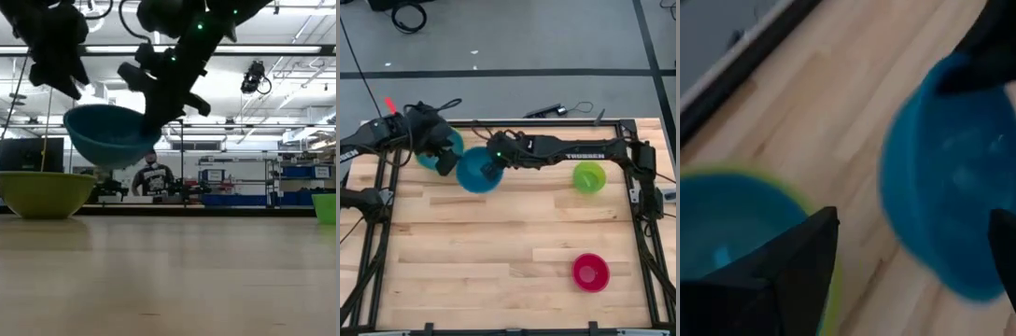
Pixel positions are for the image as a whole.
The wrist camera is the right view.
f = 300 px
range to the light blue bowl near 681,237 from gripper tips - 10 in.
